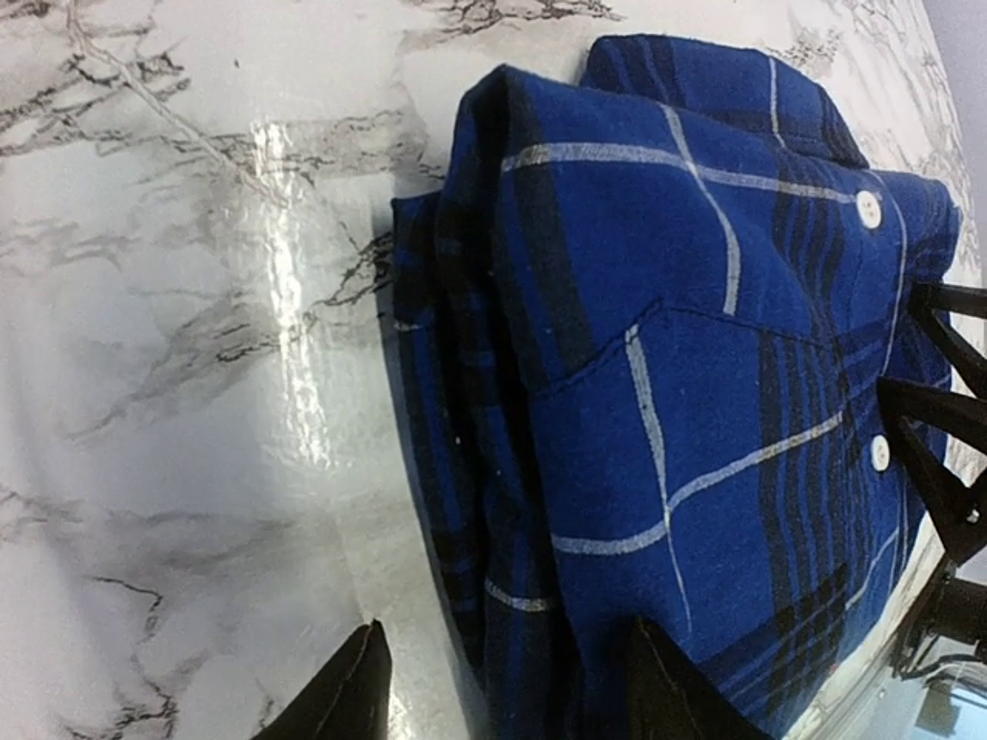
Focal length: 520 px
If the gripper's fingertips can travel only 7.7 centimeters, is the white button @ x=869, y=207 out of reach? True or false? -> true
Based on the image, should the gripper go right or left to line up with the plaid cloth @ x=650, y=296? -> right
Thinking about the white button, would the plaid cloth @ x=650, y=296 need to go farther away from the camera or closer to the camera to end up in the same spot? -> farther
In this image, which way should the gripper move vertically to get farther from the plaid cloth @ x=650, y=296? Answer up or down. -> down
